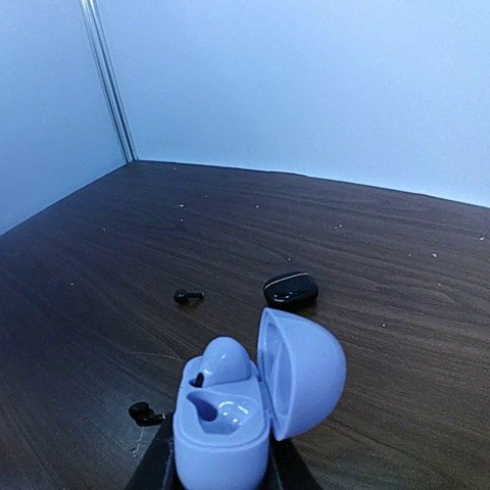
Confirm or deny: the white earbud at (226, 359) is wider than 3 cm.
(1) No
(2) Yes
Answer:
1
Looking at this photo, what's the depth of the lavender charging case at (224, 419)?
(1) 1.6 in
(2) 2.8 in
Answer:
2
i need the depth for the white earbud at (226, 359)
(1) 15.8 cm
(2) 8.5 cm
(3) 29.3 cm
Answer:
2
